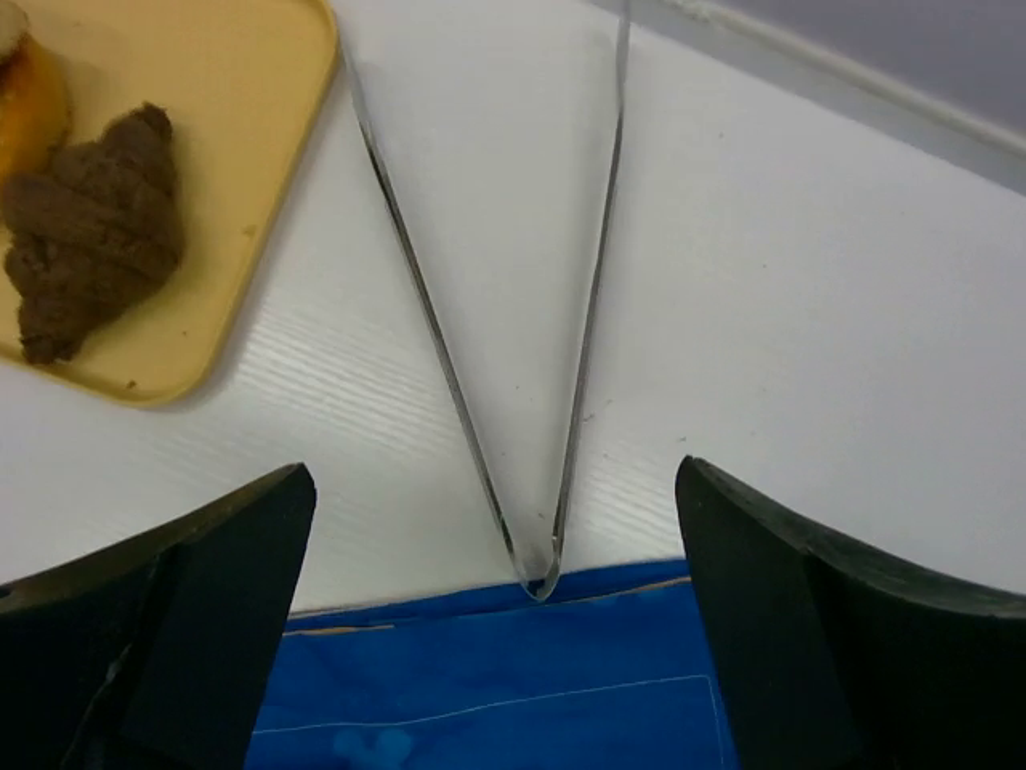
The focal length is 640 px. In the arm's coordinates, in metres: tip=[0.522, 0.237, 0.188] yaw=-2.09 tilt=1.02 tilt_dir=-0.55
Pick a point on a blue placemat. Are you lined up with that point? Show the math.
Blue placemat: at (478, 680)
Spot straight below the gripper: (494, 478)
Offset right in the picture ~ -0.008 m
Offset up in the picture ~ -0.091 m
Picture right, in the arm's axes = (cos(yaw), sin(yaw)) = (cos(-2.09), sin(-2.09)) = (-0.496, -0.868)
Picture up, in the arm's axes = (-sin(yaw), cos(yaw)) = (0.868, -0.496)
Move = offset right * picture right + offset up * picture up = -0.008 * (-0.496, -0.868) + (-0.091) * (0.868, -0.496) = (-0.075, 0.052) m
New position = tip + move = (0.522, 0.237) + (-0.075, 0.052) = (0.447, 0.289) m
Distance to move = sqrt((-0.075)**2 + 0.052**2) = 0.091 m
Lined up (within 0.02 m)? 0.091 >= 0.02, so no
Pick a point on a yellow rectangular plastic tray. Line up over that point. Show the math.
Yellow rectangular plastic tray: at (241, 71)
Spot straight below the gripper: (494, 478)
Offset right in the picture ~ -0.125 m
Offset up in the picture ~ 0.203 m
Picture right, in the arm's axes = (cos(yaw), sin(yaw)) = (cos(-2.09), sin(-2.09)) = (-0.496, -0.868)
Picture up, in the arm's axes = (-sin(yaw), cos(yaw)) = (0.868, -0.496)
Move = offset right * picture right + offset up * picture up = -0.125 * (-0.496, -0.868) + 0.203 * (0.868, -0.496) = (0.238, 0.008) m
New position = tip + move = (0.522, 0.237) + (0.238, 0.008) = (0.760, 0.245) m
Distance to move = sqrt(0.238**2 + 0.008**2) = 0.238 m
Lined up before moving (within 0.02 m)? 0.238 >= 0.02, so no
